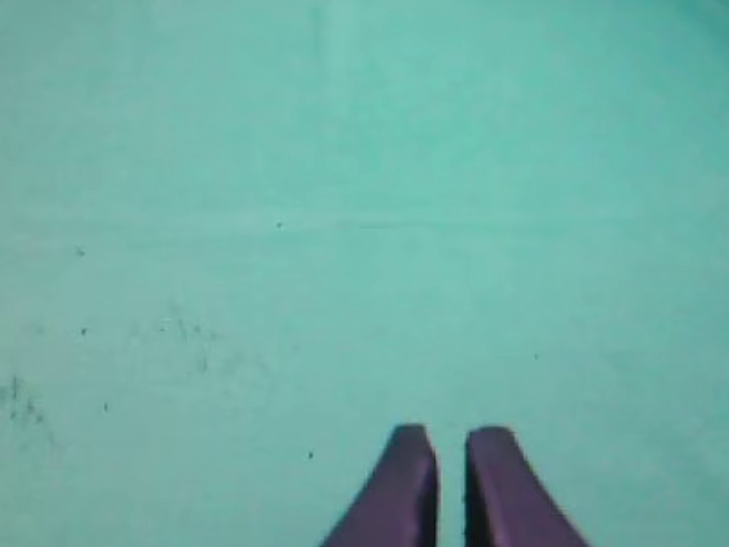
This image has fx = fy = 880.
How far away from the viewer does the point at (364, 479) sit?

Roughly 29.4 centimetres.

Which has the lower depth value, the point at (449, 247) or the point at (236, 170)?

The point at (449, 247) is nearer.

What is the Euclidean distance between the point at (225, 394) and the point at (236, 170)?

It's about 14.9 centimetres.

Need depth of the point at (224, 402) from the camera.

About 32.7 centimetres.

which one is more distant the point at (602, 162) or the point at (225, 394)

That would be the point at (602, 162).

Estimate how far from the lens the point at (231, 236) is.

Close to 40.2 centimetres.

